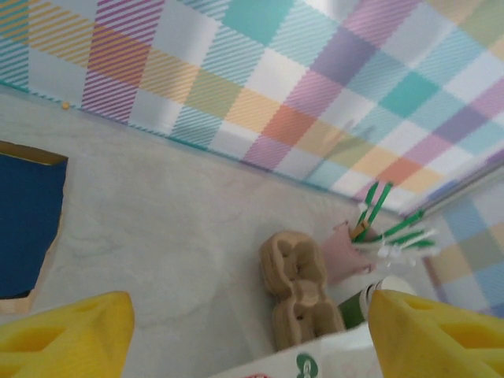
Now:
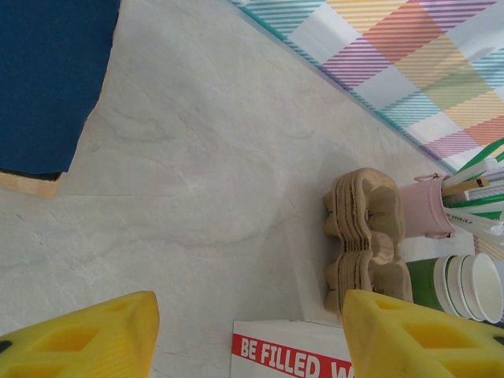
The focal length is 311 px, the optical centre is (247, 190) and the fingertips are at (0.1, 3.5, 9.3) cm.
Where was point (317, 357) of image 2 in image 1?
out of view
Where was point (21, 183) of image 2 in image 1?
[3, 304]
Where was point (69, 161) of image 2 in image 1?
[35, 279]
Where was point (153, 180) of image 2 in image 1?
[108, 282]
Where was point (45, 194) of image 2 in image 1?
[22, 310]
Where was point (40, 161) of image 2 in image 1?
[15, 285]
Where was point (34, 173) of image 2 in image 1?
[12, 295]
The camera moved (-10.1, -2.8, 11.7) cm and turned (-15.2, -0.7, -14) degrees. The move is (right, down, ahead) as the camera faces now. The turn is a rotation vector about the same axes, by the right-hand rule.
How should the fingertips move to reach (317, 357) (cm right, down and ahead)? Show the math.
Match in image 1: out of view, so can't triangulate
Depth: about 23.2 cm
Right of the camera: about 5.3 cm
Down from the camera: about 12.7 cm
From the fingertips = (right, down, depth) - fingertips = (5.3, 12.7, 23.2) - (0.1, 3.5, 9.3) = (5.2, 9.2, 13.9) cm
Between the fingers? no
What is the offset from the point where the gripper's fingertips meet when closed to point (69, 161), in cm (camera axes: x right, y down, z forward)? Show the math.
Match in image 1: (35, 279)
Lens distortion: small, but the parallax is too slight for a reliable depth
Depth: about 22.3 cm
Right of the camera = (x - centre x) * depth / focal length = (69 - 247) * 22.3 / 311 = -12.8 cm
Down from the camera = (y - centre y) * depth / focal length = (161 - 190) * 22.3 / 311 = -2.1 cm
From the fingertips = (right, down, depth) - fingertips = (-12.8, -2.1, 22.3) - (0.1, 3.5, 9.3) = (-12.9, -5.6, 13.0) cm
Between the fingers? no
